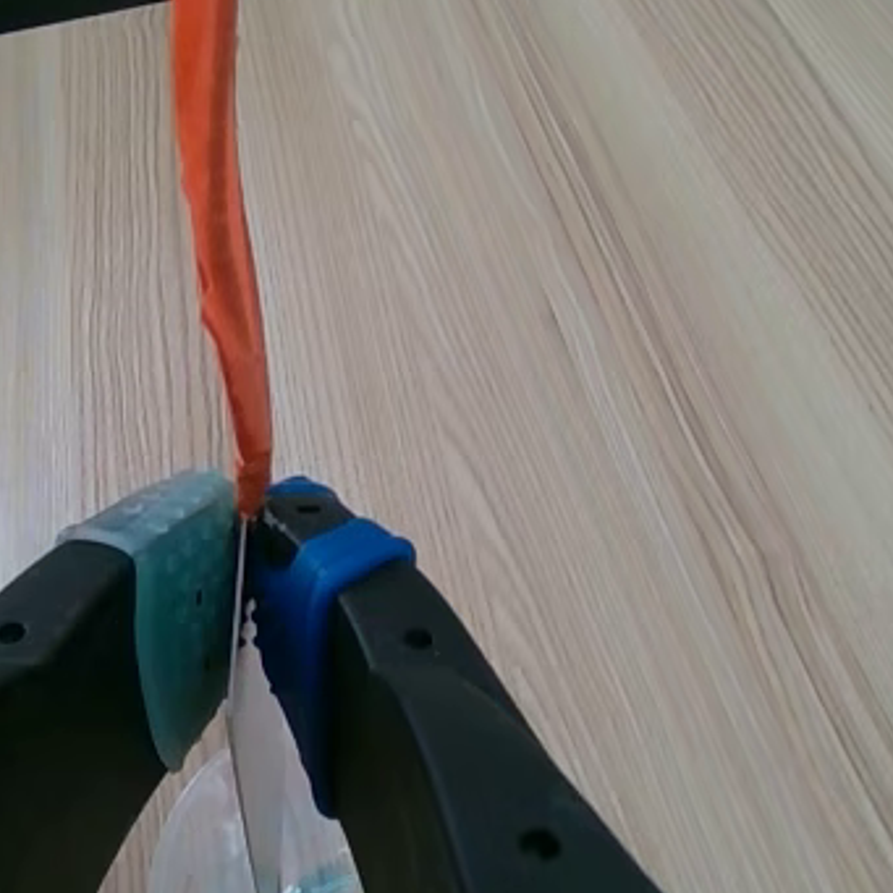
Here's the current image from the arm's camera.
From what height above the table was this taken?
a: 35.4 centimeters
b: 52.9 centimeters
a
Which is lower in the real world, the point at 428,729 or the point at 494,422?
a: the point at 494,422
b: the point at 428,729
a
